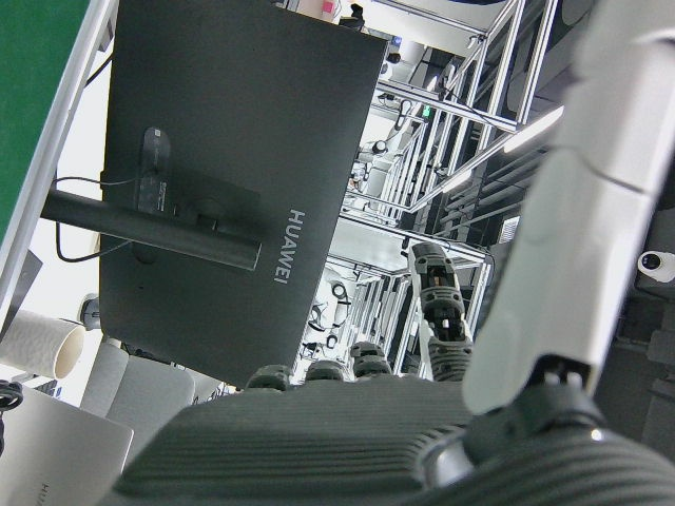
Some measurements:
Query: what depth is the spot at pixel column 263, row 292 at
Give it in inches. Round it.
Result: 26
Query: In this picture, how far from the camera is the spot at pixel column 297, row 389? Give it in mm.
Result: 114
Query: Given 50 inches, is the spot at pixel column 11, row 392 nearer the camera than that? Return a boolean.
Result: true
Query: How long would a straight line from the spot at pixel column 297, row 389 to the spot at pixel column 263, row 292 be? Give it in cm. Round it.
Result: 56
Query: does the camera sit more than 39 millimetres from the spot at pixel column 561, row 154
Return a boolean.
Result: true
